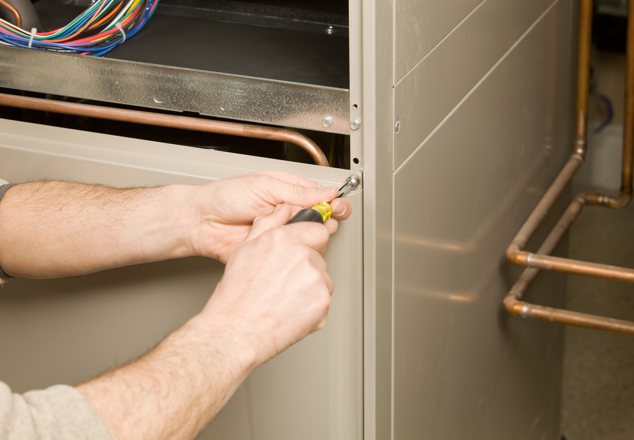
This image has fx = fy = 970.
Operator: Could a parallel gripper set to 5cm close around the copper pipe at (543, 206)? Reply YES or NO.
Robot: YES.
